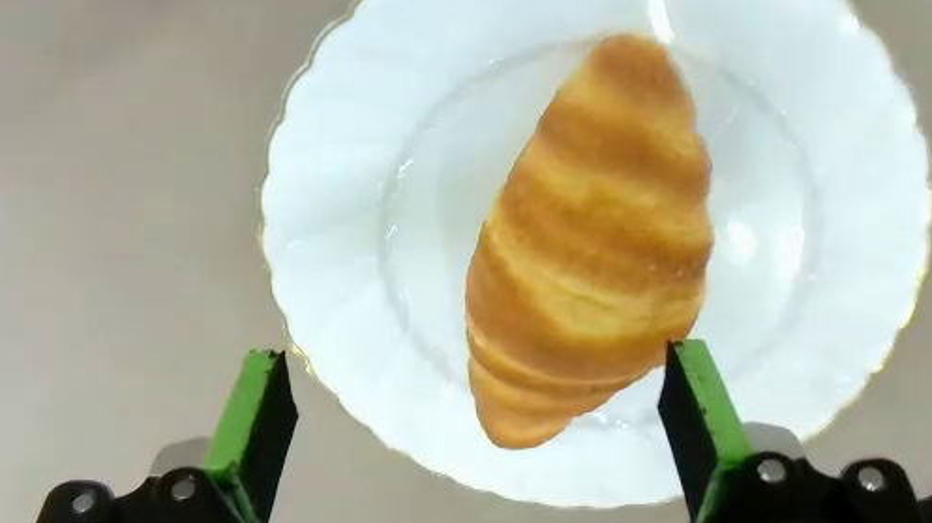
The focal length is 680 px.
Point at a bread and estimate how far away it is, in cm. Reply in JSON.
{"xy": [587, 265], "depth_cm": 16.7}
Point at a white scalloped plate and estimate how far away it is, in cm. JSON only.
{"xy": [417, 98], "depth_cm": 19.3}
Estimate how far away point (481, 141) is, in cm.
19.7
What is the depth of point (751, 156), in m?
0.184
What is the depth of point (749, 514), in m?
0.082
